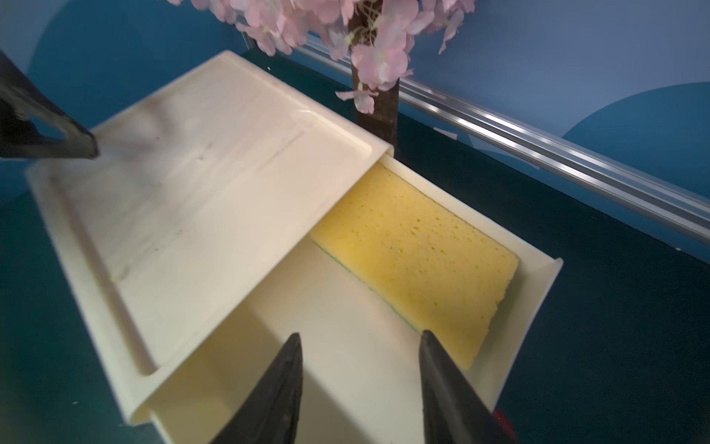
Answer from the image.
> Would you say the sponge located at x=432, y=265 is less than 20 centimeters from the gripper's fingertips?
yep
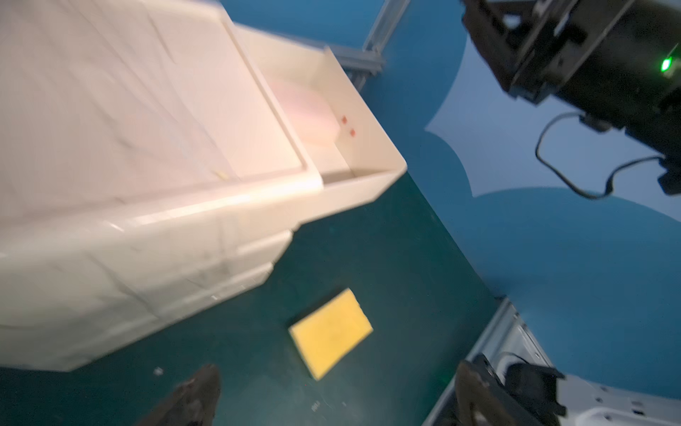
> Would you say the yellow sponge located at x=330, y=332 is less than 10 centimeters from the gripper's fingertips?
nope
